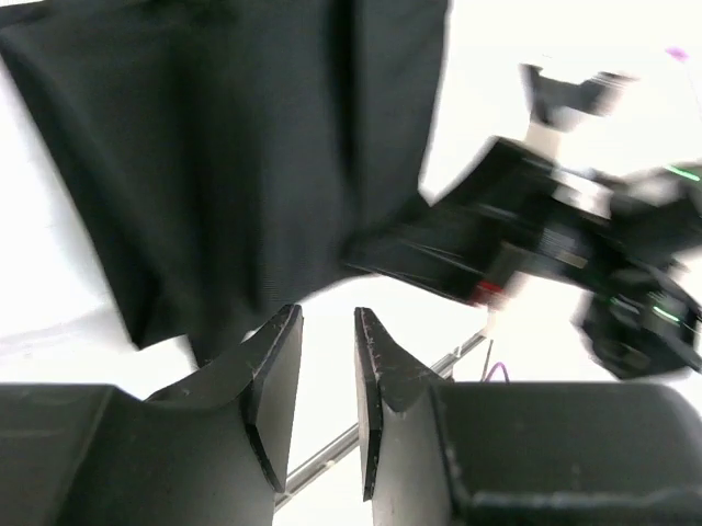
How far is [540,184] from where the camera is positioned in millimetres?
273

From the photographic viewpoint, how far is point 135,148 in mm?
197

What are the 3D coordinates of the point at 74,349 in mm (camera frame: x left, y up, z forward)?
(125, -38, 198)

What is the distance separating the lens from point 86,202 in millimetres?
185

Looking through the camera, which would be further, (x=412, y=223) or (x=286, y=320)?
(x=412, y=223)

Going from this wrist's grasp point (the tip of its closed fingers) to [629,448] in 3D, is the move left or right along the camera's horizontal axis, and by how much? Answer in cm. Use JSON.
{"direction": "right", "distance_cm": 2.6}

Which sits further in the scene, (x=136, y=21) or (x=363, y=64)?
(x=363, y=64)

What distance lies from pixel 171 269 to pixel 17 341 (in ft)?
0.241

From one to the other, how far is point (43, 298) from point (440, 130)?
1.273 feet

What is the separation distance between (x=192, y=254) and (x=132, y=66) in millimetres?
96

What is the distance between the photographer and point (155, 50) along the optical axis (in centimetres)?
19.0

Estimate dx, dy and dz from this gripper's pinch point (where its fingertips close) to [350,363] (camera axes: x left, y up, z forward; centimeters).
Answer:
(-1.3, -7.9, 28.0)

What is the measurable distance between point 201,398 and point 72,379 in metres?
0.170

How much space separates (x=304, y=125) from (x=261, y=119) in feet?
0.116

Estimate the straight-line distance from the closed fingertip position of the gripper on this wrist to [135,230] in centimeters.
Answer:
11.5

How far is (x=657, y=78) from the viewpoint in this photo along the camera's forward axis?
2.217 ft

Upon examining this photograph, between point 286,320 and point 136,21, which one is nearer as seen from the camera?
point 286,320

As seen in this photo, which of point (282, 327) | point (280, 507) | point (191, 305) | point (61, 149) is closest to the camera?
point (282, 327)

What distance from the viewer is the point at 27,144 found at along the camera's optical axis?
6.43 inches

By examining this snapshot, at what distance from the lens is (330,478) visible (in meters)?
0.440

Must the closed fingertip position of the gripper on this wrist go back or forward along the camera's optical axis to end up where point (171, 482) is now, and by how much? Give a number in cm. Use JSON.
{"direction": "back", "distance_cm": 10.0}

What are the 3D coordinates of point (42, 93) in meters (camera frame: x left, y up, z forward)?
(0.114, 0.066, 0.162)

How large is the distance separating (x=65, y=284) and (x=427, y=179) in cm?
35.5

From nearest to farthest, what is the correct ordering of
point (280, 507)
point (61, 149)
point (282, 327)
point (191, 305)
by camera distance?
point (282, 327) → point (61, 149) → point (191, 305) → point (280, 507)

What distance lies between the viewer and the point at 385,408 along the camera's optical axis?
0.198ft

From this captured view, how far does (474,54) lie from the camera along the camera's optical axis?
1.560ft

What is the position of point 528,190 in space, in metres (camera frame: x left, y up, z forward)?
(-0.118, 0.049, 0.273)
